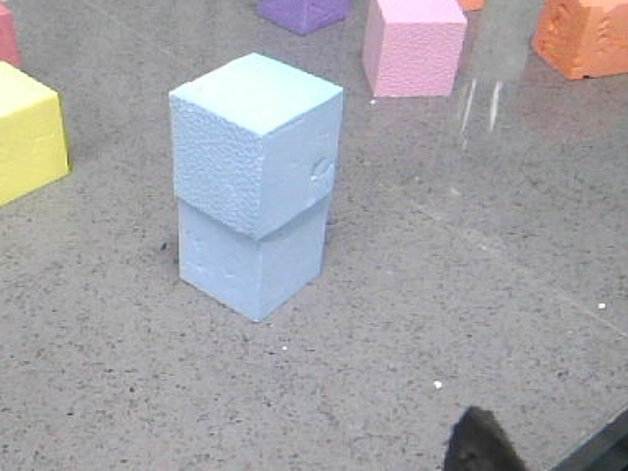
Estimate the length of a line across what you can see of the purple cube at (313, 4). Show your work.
Physical size ≈ 8.1 cm
Edges: (258, 4), (350, 4)
Size in the image = 350 - 258 = 92 px
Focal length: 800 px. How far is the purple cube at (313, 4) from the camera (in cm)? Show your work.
Depth = focal length · physical size / size in the image = 800 · 8.1 / 92 = 70.4 cm
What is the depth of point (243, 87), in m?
0.385
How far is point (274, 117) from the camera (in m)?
0.365
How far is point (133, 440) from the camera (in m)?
0.384
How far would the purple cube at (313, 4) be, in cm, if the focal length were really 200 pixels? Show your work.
Depth = focal length · physical size / size in the image = 200 · 8.1 / 92 = 17.6 cm
